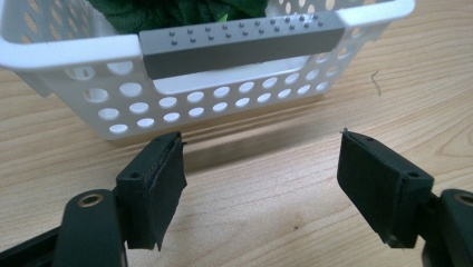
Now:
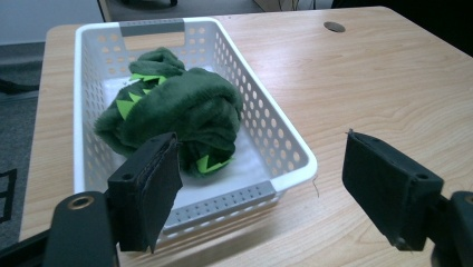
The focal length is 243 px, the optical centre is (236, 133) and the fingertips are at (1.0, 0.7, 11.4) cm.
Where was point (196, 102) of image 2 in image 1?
out of view
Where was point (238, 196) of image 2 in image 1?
[282, 23]
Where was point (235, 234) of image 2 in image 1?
[263, 130]
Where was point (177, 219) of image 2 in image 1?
[171, 42]
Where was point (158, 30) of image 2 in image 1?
out of view
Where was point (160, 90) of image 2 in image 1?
out of view
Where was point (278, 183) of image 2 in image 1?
[351, 15]
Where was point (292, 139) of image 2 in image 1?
out of view
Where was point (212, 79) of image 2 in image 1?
out of view
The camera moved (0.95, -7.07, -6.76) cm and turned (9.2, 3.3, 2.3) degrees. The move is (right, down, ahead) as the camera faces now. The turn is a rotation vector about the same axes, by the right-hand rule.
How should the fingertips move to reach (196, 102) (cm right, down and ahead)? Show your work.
Match in image 1: out of view, so can't triangulate
Depth by eye ≈ 19.7 cm
Right of the camera = (x - centre x) · depth / focal length = (196 - 236) · 19.7 / 243 = -3.2 cm
Down from the camera = (y - centre y) · depth / focal length = (102 - 133) · 19.7 / 243 = -2.5 cm
From the fingertips = (right, down, depth) - fingertips = (-3.2, -2.5, 19.7) - (1.0, 0.7, 11.4) = (-4.2, -3.2, 8.3) cm
Between the fingers? no
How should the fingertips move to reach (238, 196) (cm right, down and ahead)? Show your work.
Match in image 1: (282, 23)
Lens distortion: small
Without the rotation = (282, 23) rotated by (-9.2, -3.3, -2.3) degrees = (262, 67)
Shift in y = 67 - 196 = -129 px
Pixels from centre = 67 - 133 = -66 px
Depth = (focal length · move down - pixels from centre · move ahead) / shift = (243 · (-7.07) - (-66) · (-6.76)) / (-129) = (-1718.01 - 446.16) / (-129) = -2164.17 / (-129) = 16.8 cm
Right of the camera = (x - centre x) · depth / focal length = (238 - 236) · 16.8 / 243 = 0.1 cm
Down from the camera = (y - centre y) · depth / focal length = (196 - 133) · 16.8 / 243 = 4.4 cm
From the fingertips = (right, down, depth) - fingertips = (0.1, 4.4, 16.8) - (1.0, 0.7, 11.4) = (-0.9, 3.7, 5.4) cm
Between the fingers? no
